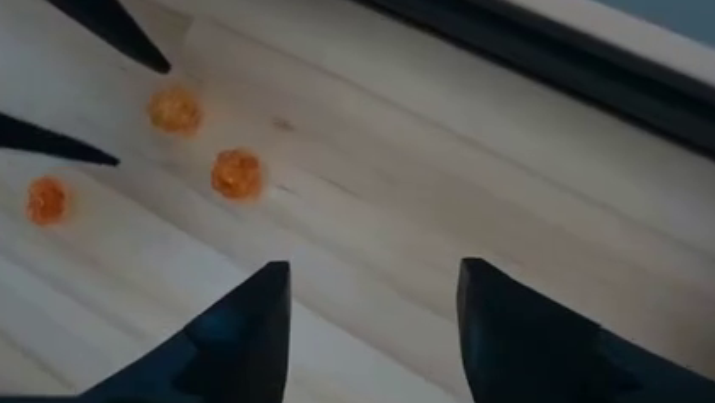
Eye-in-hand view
camera-to-point (x=126, y=278) distance: 10.4 inches
point (x=462, y=247) or point (x=5, y=50) in front: point (x=462, y=247)
point-to-point distance point (x=462, y=247)–point (x=603, y=194): 2.4 inches
depth of point (x=603, y=194): 9.2 inches
point (x=695, y=12) distance from lens: 9.2 inches
